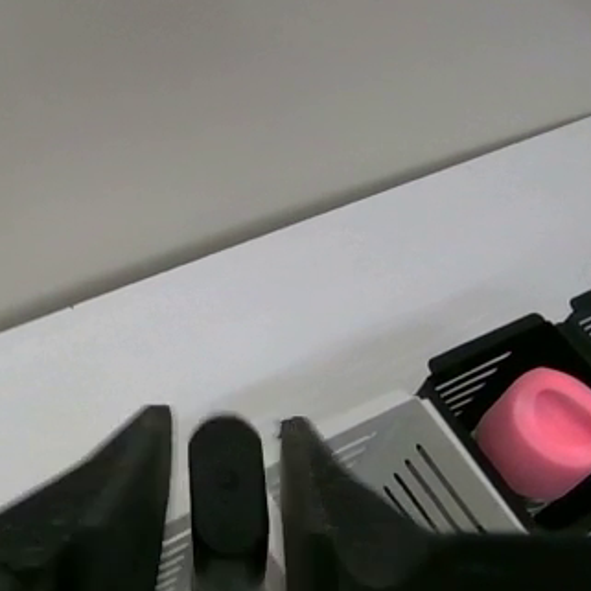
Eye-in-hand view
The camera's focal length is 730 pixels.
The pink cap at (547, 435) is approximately 0.04 m in width.
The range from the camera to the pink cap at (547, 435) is 0.26 m.
